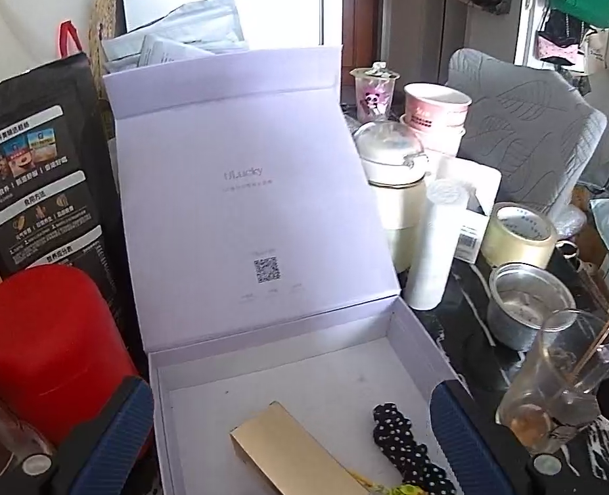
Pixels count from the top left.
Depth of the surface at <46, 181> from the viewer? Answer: about 25.5 cm
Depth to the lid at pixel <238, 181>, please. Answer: about 34.9 cm
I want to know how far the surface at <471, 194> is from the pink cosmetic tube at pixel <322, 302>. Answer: No pink cosmetic tube in view, so I can't say.
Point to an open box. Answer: <185, 457>
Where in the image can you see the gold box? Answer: <300, 467>
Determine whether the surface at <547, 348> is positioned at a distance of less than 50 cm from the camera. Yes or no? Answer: yes
